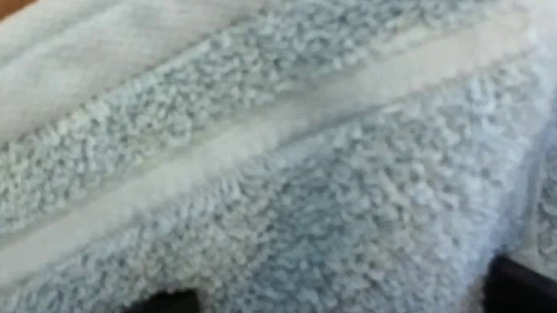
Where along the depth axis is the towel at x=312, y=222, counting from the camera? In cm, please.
12 centimeters.
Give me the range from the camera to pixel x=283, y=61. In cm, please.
12 centimeters.
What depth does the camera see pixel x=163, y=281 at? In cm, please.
12 centimeters.
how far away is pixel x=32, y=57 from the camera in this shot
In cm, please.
11 centimeters.
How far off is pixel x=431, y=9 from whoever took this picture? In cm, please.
12 centimeters.
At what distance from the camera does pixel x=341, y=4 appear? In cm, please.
12 centimeters.
